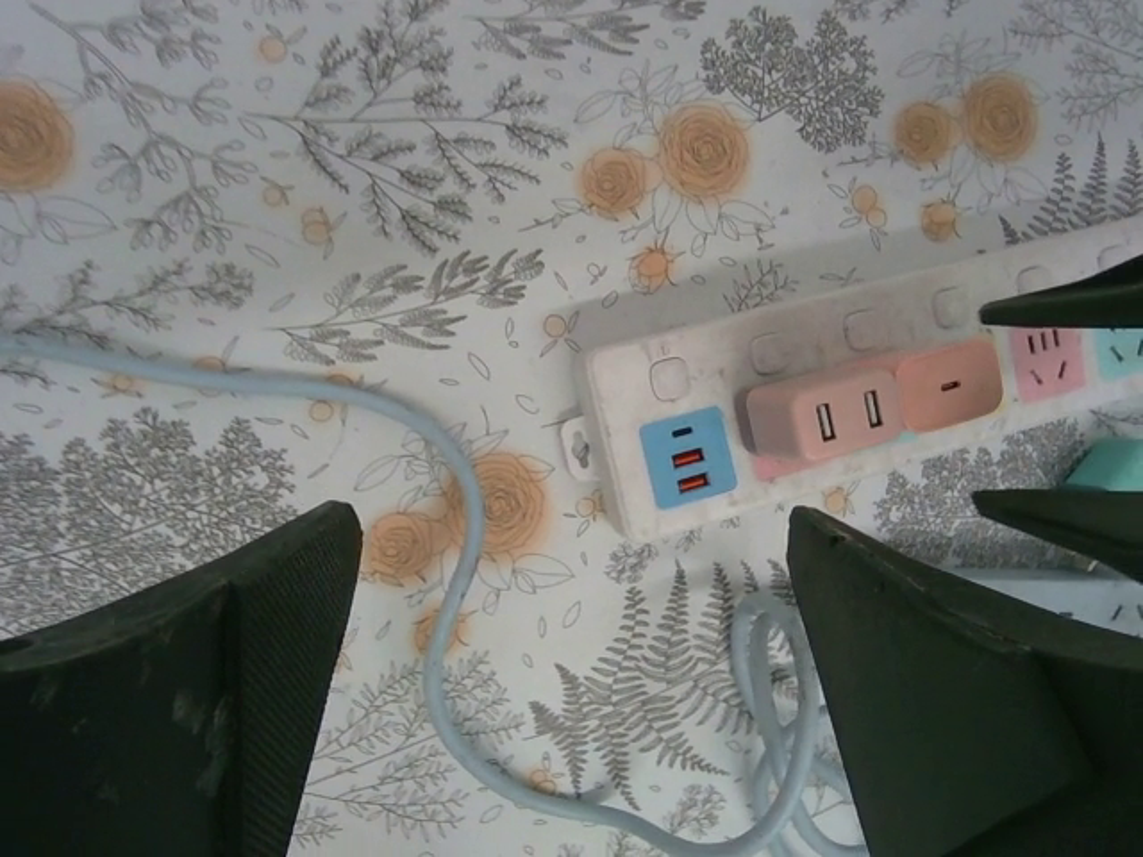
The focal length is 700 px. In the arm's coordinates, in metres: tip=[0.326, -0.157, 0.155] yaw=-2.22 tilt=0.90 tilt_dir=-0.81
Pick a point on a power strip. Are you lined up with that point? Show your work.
Power strip: at (652, 388)
Going straight down, the gripper lands at: (508, 479)
Offset right in the picture ~ 0.052 m
Offset up in the picture ~ 0.036 m
Picture right, in the arm's axes = (cos(yaw), sin(yaw)) = (cos(-2.22), sin(-2.22)) = (-0.605, -0.797)
Picture up, in the arm's axes = (-sin(yaw), cos(yaw)) = (0.797, -0.605)
Move = offset right * picture right + offset up * picture up = 0.052 * (-0.605, -0.797) + 0.036 * (0.797, -0.605) = (-0.003, -0.063) m
New position = tip + move = (0.326, -0.157) + (-0.003, -0.063) = (0.323, -0.220) m
Length of the move = sqrt((-0.003)**2 + (-0.063)**2) = 0.063 m
Lined up (within 0.02 m)? 0.063 >= 0.02, so no
